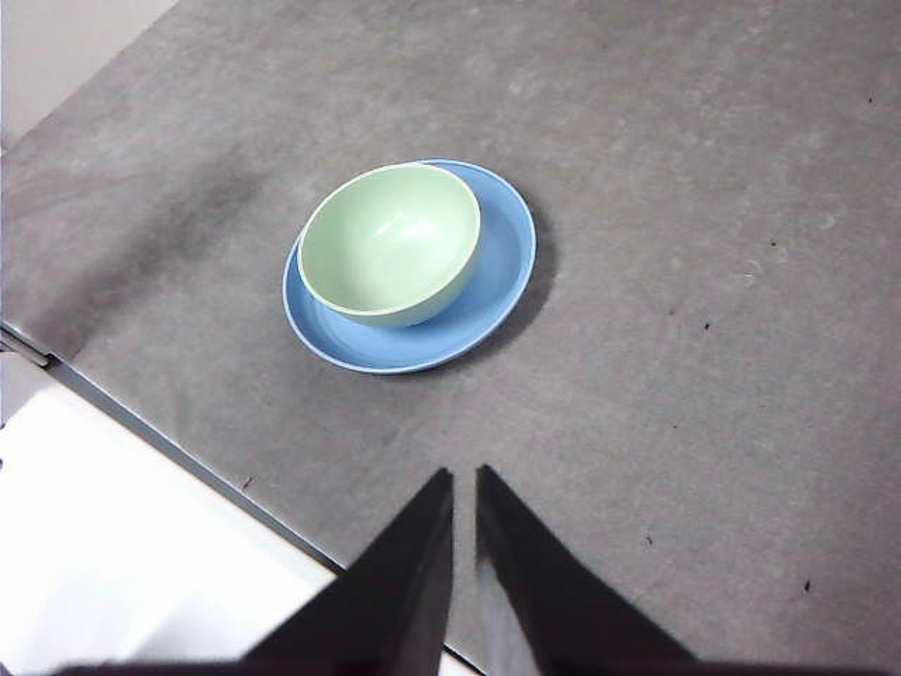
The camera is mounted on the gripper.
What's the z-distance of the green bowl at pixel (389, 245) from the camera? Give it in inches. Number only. 19.9
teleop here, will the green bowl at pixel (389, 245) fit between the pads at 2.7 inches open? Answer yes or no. No
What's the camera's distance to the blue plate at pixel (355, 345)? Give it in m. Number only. 0.472
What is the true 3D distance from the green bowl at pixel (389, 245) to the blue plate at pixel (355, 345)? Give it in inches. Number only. 3.5
